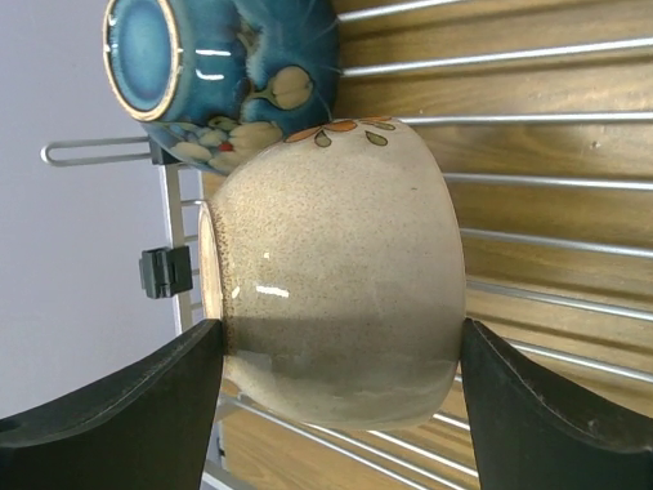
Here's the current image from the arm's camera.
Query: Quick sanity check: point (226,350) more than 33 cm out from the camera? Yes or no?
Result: No
